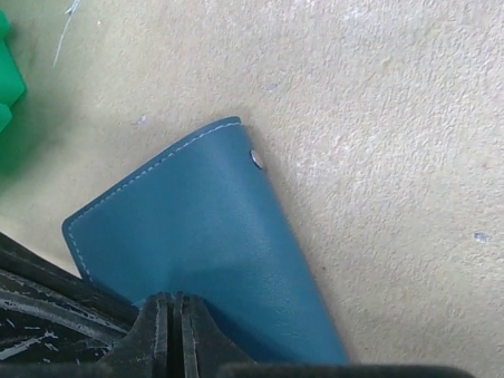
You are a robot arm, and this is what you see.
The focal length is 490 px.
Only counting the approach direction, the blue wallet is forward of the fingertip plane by 0.016 metres.
